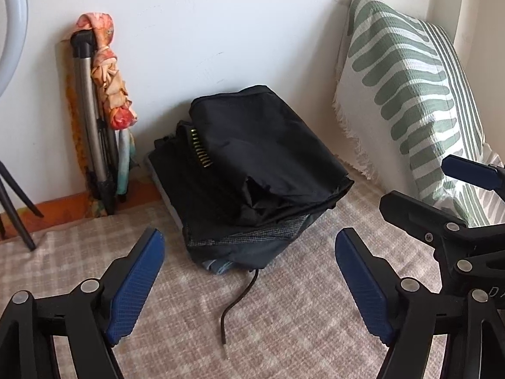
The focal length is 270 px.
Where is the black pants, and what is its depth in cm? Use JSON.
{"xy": [267, 149], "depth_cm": 40.5}
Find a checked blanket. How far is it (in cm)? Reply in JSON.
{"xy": [290, 361], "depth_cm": 24.4}
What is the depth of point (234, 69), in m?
0.49
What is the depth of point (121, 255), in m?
0.34
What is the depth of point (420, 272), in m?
0.35
